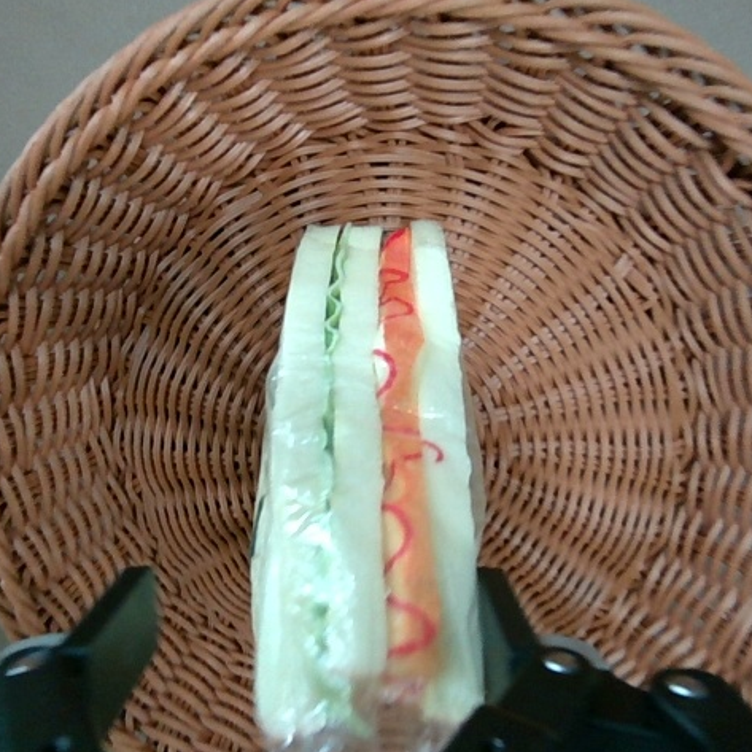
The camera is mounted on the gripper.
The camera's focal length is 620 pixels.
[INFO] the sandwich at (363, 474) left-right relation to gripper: Right
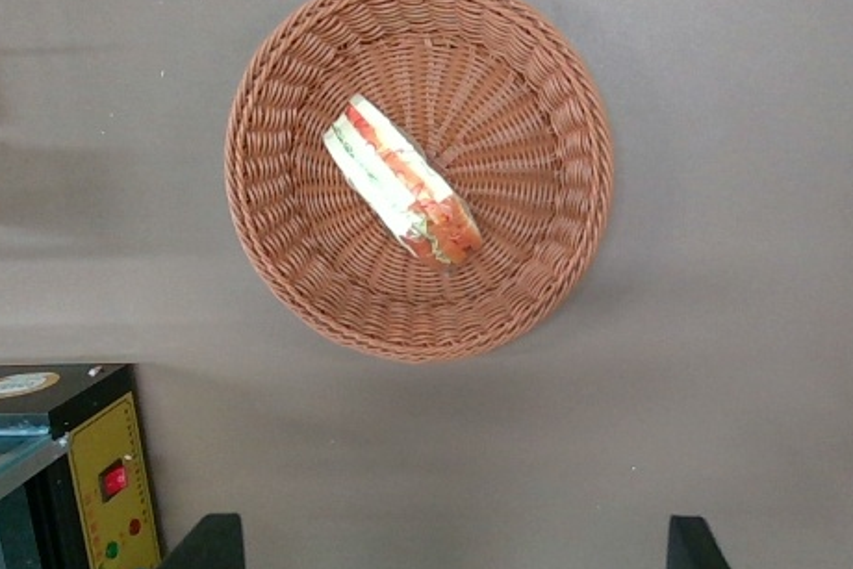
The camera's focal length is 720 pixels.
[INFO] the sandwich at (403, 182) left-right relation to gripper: Left
